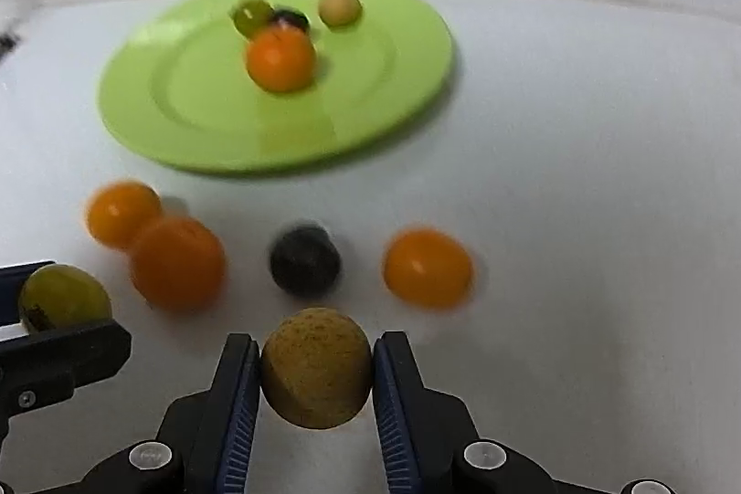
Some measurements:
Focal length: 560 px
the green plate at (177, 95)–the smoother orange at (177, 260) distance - 15.5 cm
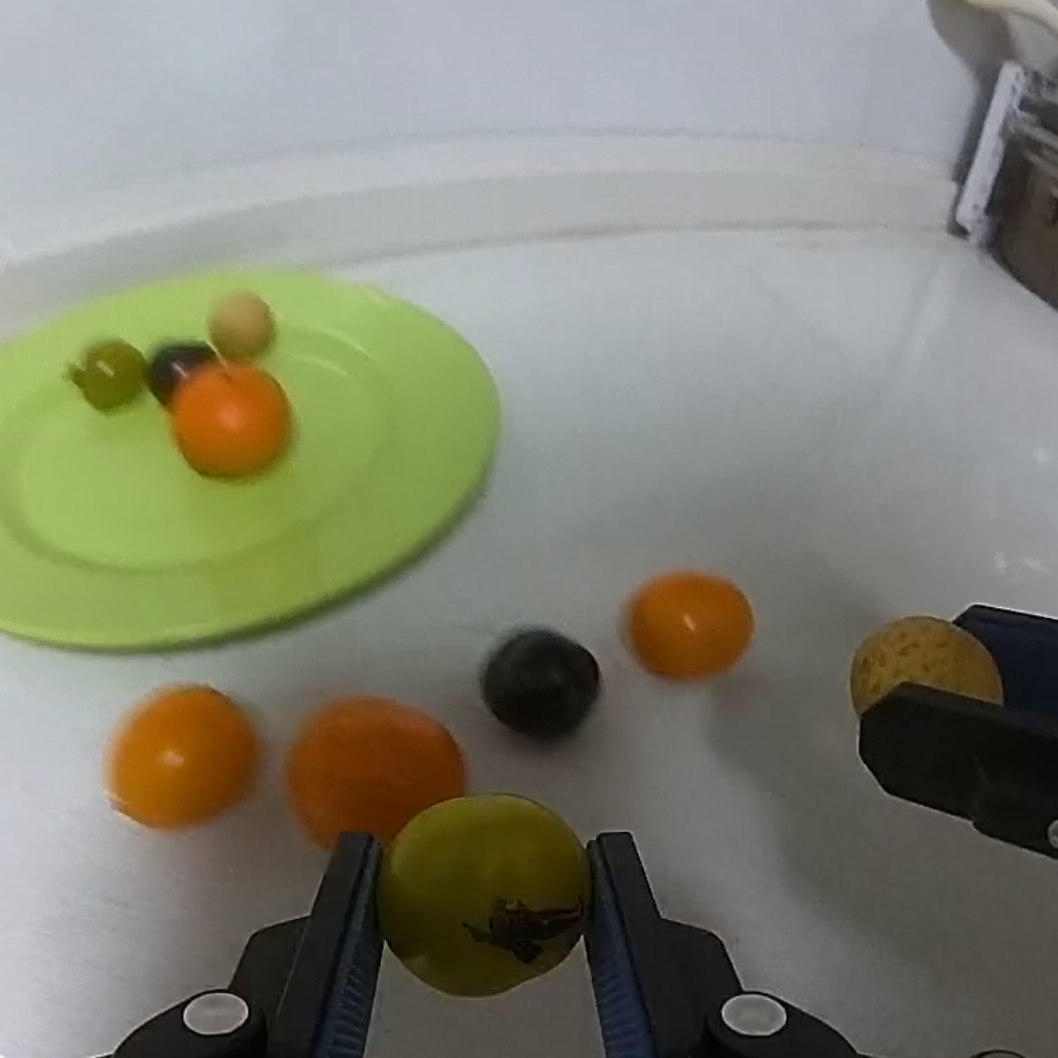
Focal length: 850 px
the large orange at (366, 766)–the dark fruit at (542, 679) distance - 5.2 cm
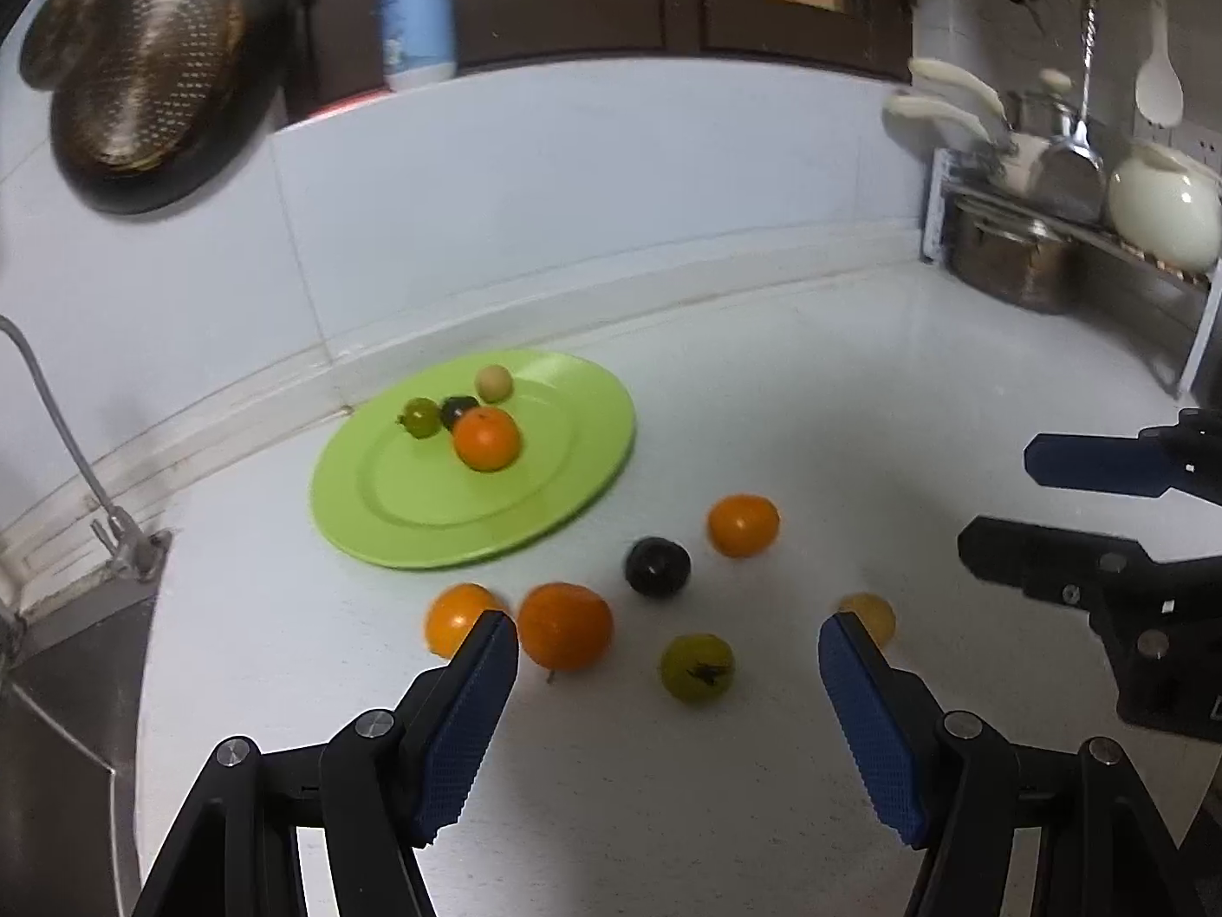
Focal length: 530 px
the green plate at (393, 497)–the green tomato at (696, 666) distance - 21.6 cm
